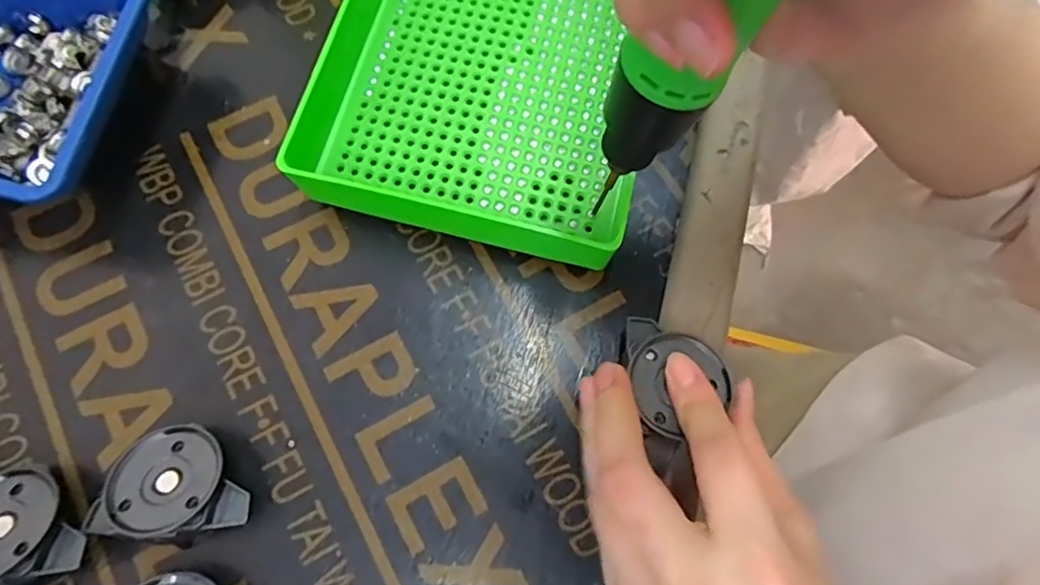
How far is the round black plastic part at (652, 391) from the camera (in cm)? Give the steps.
Endpoints: (675, 332), (675, 440)
Actual span ≈ 4.3 cm
Apparent span = 440 - 332 = 108 px
Focal length ≈ 590 px
Depth = focal length * actual span / apparent span = 590 * 4.3 / 108 = 23.5 cm
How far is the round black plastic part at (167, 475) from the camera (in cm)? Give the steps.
Endpoints: (84, 524), (250, 494)
Actual span ≈ 6.7 cm
Apparent span = sqrt((250 - 84)^2 + (524 - 494)^2) = 169 px
Depth = focal length * actual span / apparent span = 590 * 6.7 / 169 = 23.4 cm
